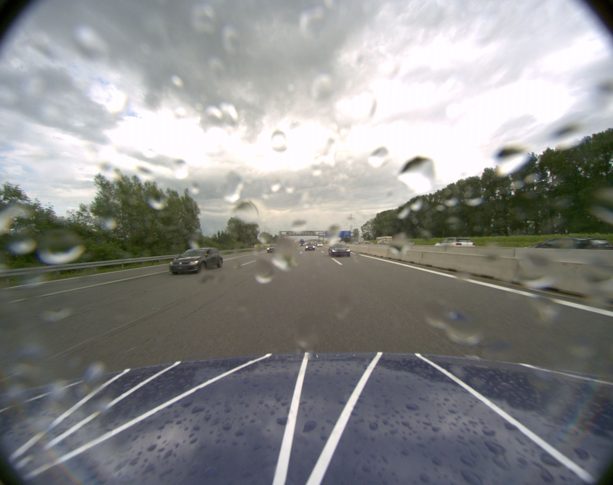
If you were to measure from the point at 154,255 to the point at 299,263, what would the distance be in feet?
56.5

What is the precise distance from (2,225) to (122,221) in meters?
7.50

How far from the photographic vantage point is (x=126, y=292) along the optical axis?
820 centimetres

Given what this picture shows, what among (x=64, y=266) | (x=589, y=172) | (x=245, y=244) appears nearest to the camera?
(x=64, y=266)

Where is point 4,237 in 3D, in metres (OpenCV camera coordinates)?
(-19.63, -0.47, 13.95)

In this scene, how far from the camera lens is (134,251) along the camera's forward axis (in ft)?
65.6

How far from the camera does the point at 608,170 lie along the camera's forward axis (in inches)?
2702

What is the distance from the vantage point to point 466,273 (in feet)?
30.6

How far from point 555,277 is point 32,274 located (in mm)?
21331

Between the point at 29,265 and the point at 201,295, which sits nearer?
the point at 201,295

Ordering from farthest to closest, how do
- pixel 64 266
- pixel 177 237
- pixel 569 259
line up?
pixel 177 237, pixel 64 266, pixel 569 259

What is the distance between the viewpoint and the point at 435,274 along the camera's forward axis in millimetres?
10147

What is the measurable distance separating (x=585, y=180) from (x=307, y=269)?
388 ft

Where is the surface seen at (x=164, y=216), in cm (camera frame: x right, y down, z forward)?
(-1630, -322, 2456)

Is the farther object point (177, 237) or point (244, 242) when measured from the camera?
point (244, 242)

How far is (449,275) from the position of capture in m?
9.92

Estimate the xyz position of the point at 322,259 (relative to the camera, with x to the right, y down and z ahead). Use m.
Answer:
(1.49, 1.38, 20.93)

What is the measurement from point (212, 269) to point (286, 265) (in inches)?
205

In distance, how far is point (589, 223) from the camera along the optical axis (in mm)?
73574

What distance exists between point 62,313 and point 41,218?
47.3ft

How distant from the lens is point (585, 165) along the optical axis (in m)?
70.7

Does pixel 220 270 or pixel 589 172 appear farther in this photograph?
pixel 589 172

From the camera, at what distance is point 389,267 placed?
1295cm
